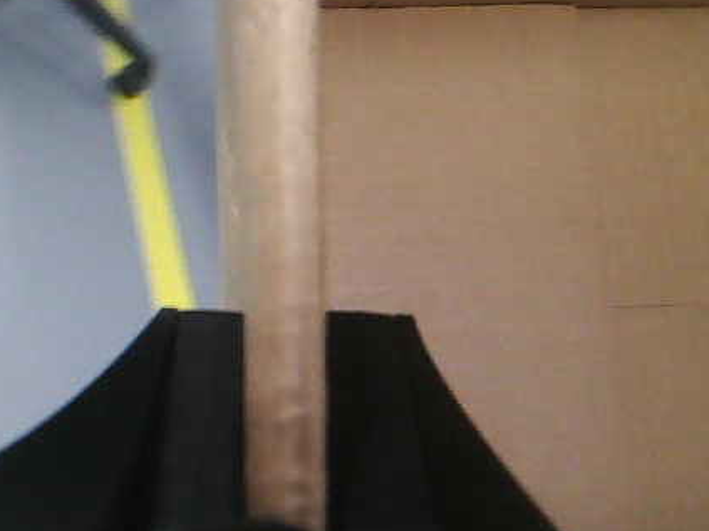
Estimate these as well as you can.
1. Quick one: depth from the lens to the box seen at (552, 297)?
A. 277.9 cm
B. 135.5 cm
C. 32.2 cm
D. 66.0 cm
C. 32.2 cm
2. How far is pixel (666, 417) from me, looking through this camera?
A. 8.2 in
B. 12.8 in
B. 12.8 in
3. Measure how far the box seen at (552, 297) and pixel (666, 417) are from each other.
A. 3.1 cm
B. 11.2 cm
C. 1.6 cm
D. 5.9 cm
D. 5.9 cm
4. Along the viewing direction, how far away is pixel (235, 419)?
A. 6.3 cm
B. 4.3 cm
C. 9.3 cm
C. 9.3 cm
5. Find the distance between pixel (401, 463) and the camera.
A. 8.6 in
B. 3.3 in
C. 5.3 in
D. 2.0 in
B. 3.3 in
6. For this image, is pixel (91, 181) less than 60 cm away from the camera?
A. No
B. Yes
A. No
